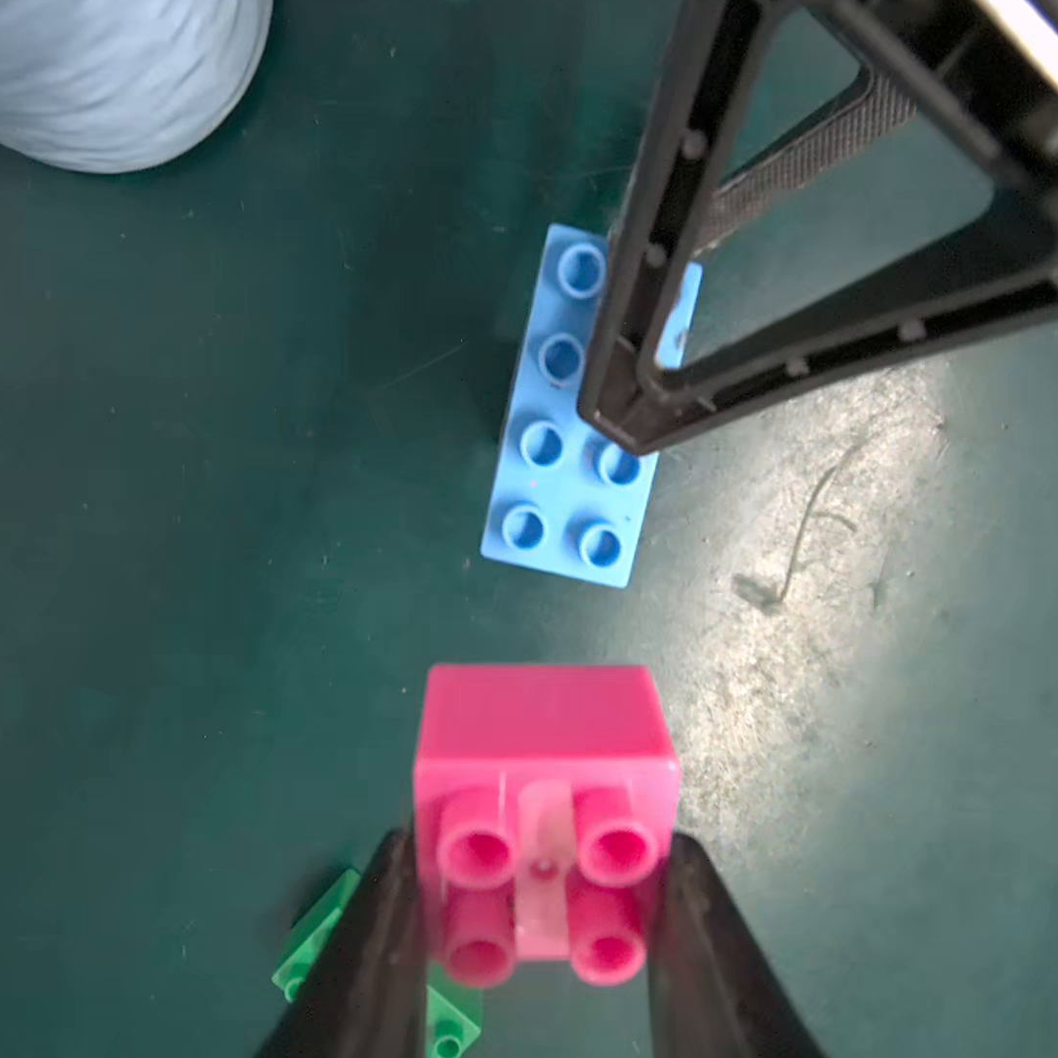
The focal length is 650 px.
**What gripper opening do I need for the pink brick (centimeters)? A rough figure will do.**
3 cm

